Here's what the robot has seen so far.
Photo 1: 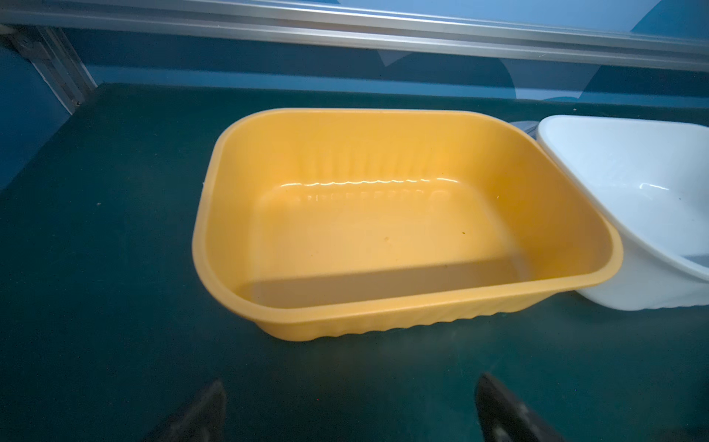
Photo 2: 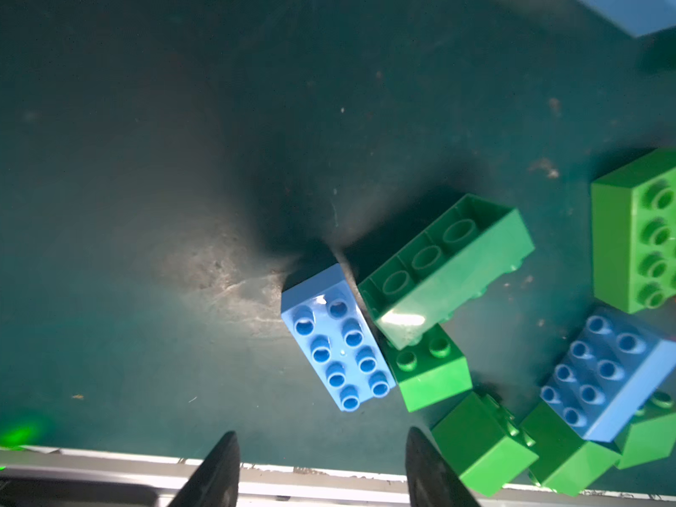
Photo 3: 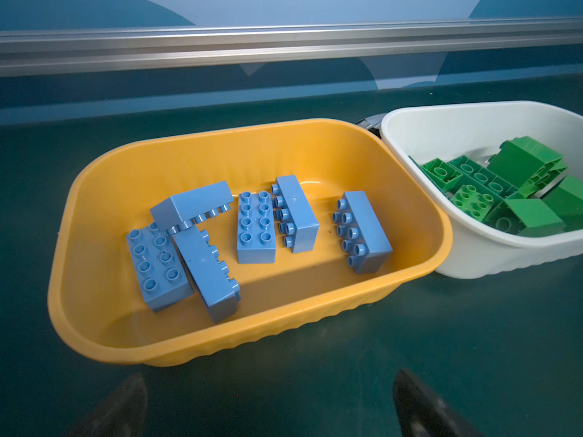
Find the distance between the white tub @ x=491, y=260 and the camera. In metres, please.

0.186 meters

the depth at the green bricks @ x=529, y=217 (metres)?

0.229 meters

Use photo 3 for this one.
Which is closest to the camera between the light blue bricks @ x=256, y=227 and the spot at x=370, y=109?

The light blue bricks @ x=256, y=227

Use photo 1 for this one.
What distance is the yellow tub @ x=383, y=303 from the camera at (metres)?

0.108 meters

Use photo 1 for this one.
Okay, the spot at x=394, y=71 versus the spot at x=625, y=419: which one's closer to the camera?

The spot at x=625, y=419

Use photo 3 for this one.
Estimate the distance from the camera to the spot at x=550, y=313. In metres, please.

0.218 meters

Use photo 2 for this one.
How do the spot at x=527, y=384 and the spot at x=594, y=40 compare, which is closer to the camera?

The spot at x=594, y=40

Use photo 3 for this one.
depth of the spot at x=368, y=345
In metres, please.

0.179 meters

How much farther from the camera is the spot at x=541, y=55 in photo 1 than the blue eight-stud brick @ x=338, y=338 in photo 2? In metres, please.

0.198 meters

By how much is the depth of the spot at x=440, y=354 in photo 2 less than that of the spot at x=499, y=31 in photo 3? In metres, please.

0.294 meters

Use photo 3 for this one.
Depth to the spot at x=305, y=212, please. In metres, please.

0.209 meters

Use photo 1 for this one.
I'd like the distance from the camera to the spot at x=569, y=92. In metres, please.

0.415 meters

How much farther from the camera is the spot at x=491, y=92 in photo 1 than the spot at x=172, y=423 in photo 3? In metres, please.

0.266 meters

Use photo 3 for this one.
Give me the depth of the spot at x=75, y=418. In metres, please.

0.126 meters

